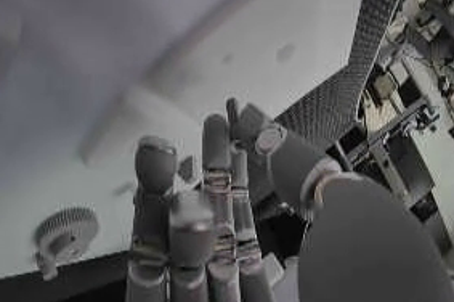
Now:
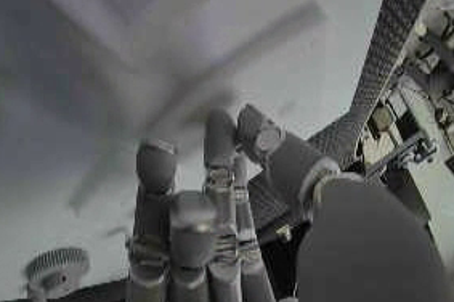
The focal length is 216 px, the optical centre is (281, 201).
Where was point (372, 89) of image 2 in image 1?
[370, 42]
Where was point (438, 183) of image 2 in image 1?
[442, 152]
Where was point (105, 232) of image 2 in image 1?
[114, 189]
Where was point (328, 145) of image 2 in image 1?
[328, 101]
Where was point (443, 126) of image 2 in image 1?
[446, 94]
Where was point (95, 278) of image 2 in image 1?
[105, 244]
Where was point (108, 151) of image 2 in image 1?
[117, 93]
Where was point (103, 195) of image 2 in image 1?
[111, 143]
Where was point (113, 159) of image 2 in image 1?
[121, 102]
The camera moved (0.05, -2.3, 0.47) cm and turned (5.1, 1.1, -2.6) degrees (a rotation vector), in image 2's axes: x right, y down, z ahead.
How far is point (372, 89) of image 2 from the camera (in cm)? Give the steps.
In image 1: (370, 42)
Lens distortion: too large to triangulate
Depth by eye ≈ 24.6 cm
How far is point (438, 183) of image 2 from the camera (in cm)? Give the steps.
In image 1: (442, 152)
Lens distortion: too large to triangulate
Depth by eye ≈ 300.5 cm
